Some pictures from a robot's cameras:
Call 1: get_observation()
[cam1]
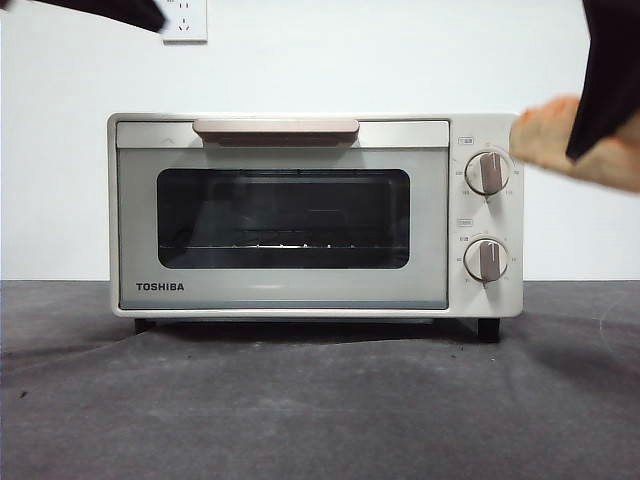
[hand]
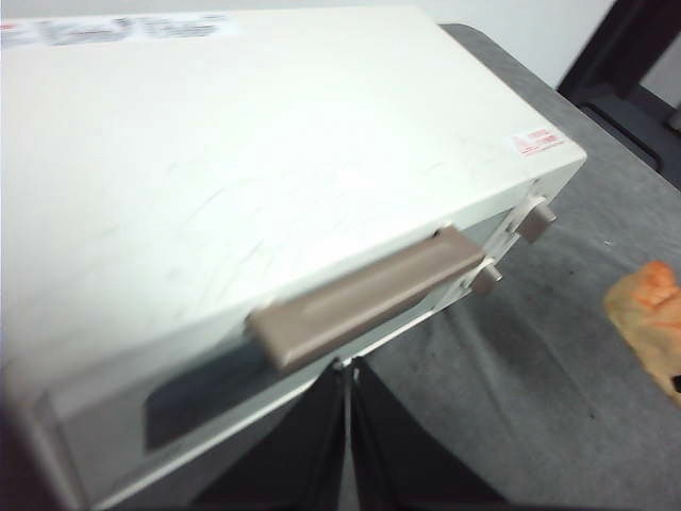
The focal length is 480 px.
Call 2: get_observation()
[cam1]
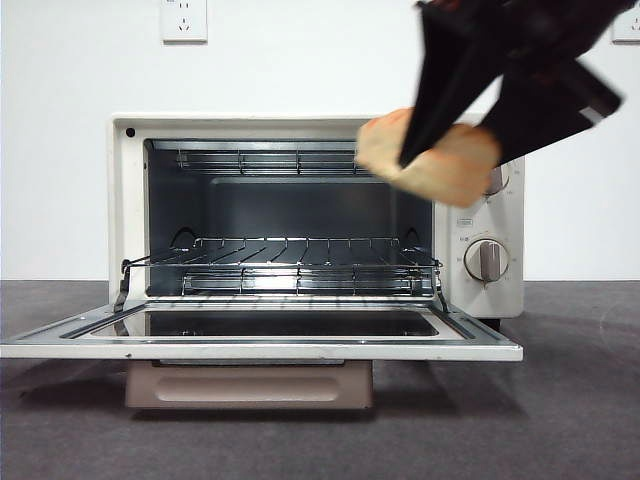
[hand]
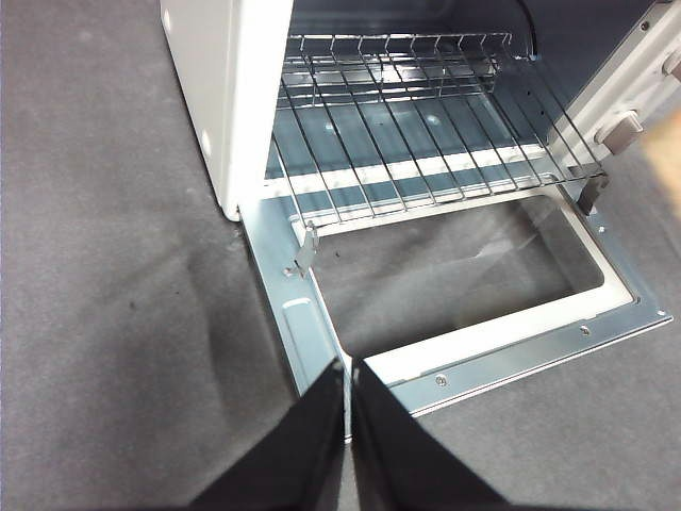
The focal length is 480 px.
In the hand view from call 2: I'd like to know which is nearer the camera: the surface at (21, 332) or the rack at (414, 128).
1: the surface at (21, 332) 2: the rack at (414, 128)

1

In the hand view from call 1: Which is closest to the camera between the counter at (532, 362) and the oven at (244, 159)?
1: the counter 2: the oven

2

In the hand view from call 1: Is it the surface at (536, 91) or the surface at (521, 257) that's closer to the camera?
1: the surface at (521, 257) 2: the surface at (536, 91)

1

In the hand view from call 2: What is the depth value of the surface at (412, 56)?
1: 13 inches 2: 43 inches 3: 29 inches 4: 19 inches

4

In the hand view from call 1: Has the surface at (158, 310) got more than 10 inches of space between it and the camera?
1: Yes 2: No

2

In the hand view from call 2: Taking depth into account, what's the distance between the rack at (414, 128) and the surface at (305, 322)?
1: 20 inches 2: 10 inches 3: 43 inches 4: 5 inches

2

